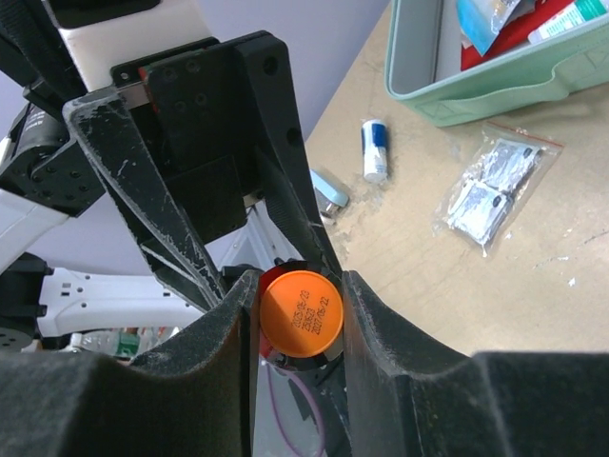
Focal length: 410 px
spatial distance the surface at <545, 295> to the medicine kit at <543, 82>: 0.187 metres.
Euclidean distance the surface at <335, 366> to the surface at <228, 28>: 0.504 metres.
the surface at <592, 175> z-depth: 0.349 metres.
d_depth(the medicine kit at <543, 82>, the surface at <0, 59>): 0.143 metres.
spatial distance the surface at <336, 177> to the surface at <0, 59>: 0.470 metres.
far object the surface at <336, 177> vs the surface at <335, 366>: The surface at <336, 177>.
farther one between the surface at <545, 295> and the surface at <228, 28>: The surface at <228, 28>.
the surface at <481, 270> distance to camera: 0.410 metres.
